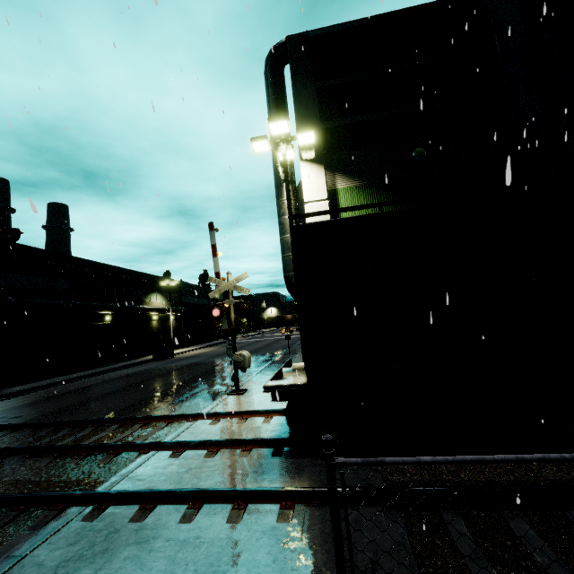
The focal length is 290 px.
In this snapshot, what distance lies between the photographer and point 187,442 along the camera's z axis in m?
6.80

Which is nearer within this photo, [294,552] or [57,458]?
[294,552]

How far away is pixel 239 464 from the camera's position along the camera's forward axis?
19.4 feet

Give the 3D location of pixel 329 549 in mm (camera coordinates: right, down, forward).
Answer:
(524, 3230, 3533)

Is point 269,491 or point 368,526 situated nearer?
point 368,526

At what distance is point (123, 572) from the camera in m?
3.48

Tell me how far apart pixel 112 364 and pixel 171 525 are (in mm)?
30804

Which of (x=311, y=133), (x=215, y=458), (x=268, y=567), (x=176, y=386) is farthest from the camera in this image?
(x=176, y=386)

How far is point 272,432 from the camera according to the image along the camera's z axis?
7.41 metres

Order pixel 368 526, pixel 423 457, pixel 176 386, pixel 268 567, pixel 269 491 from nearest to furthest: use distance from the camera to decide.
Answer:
pixel 423 457
pixel 268 567
pixel 368 526
pixel 269 491
pixel 176 386

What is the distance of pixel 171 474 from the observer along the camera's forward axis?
5.74m

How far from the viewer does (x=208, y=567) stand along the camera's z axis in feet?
11.3

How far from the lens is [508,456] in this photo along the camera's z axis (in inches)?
61.3

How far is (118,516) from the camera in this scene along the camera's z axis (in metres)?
4.59

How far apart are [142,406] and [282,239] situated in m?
9.45

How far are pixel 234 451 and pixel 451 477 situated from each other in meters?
4.35

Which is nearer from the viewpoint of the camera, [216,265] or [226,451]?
[226,451]

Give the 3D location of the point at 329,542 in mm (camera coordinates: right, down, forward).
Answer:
(541, 3242, 3646)

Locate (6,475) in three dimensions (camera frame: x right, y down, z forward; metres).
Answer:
(-6.65, 4.48, 6.81)

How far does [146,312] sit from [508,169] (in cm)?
3954

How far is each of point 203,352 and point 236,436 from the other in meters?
30.9

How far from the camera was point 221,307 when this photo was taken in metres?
12.3

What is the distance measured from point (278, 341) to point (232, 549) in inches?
1612
